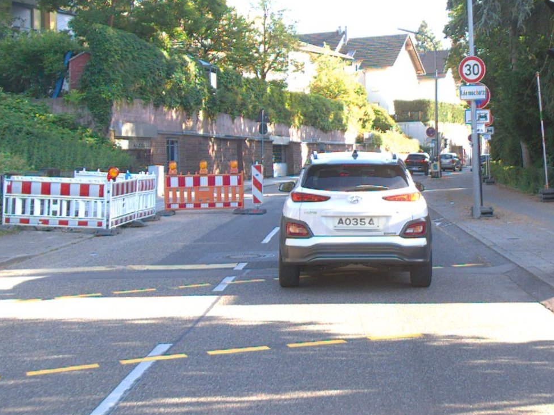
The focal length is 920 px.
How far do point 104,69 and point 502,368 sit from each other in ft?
104

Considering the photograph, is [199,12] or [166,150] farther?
[199,12]

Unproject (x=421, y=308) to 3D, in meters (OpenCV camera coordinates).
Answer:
(1.51, 1.01, 9.58)

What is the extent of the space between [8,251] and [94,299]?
6.25 m

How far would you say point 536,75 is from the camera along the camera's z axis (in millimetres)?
25213

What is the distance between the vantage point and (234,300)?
1024 centimetres

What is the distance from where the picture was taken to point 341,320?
8786 mm

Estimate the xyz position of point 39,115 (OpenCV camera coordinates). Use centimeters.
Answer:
(-866, -322, 3457)

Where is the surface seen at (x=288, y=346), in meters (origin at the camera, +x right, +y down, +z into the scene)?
(0.10, 1.09, 7.64)

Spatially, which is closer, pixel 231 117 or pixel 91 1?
pixel 91 1

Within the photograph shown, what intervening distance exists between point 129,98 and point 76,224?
61.3 feet

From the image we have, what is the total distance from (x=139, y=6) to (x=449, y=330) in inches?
1373

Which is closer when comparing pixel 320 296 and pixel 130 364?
pixel 130 364

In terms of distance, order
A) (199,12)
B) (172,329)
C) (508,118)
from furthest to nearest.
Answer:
(199,12) → (508,118) → (172,329)

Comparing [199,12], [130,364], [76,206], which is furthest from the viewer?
[199,12]

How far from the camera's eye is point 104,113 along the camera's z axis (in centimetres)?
3621

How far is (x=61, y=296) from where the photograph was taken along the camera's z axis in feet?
36.3

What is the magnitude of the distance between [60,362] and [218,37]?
167 ft

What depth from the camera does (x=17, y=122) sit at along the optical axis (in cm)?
3097

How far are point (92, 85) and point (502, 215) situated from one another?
20.6 meters

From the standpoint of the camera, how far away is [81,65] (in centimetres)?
3773

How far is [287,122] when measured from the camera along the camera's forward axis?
6591 cm

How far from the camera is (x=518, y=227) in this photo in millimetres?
17589
